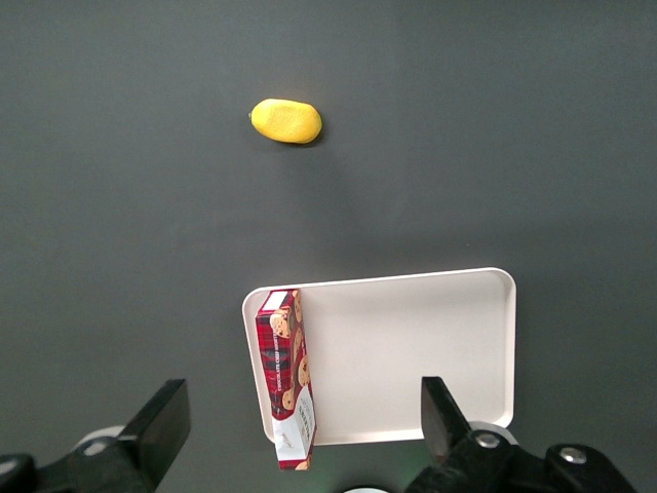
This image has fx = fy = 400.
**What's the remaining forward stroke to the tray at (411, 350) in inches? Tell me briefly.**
15 inches more.

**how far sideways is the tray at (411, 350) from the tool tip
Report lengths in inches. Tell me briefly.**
From here, 5 inches right.

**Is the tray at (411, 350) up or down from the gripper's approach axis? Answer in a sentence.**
Move down.

